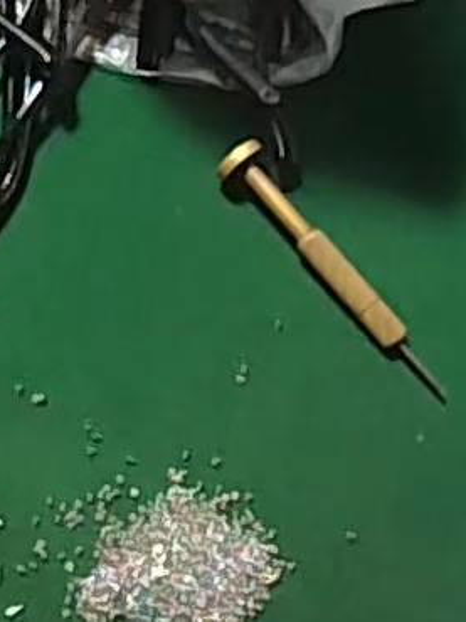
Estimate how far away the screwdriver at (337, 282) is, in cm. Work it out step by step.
Edges: (235, 144), (440, 401)
Real size across the line of sight: about 9.8 cm
Apparent size = sqrt((440 - 235)^2 + (401 - 144)^2) = 329 px
Focal length: about 1070 px
Depth = focal length * real size / apparent size = 1070 * 9.8 / 329 = 31.9 cm
